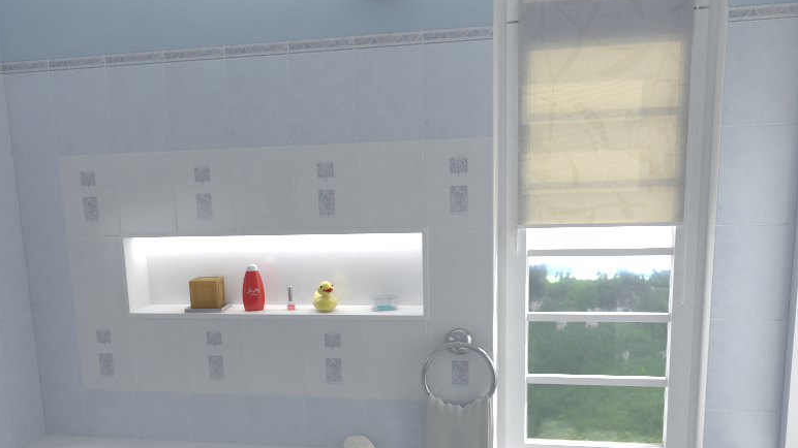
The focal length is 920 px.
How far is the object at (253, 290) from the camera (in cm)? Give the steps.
Edge pixels: (253, 264), (253, 311)
Actual size ≈ 19.0 cm
Size in the image = 311 - 264 = 47 px
Distance = focal length × actual size / size in the image = 920 × 19.0 / 47 = 371.9 cm
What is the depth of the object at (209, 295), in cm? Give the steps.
Edge pixels: (189, 293), (224, 293)
Actual size ≈ 14.7 cm
Size in the image = 224 - 189 = 35 px
Distance = focal length × actual size / size in the image = 920 × 14.7 / 35 = 386.4 cm
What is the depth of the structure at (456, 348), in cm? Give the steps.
Edge pixels: (422, 368), (495, 368)
Actual size ≈ 28.1 cm
Size in the image = 495 - 422 = 73 px
Distance = focal length × actual size / size in the image = 920 × 28.1 / 73 = 354.1 cm
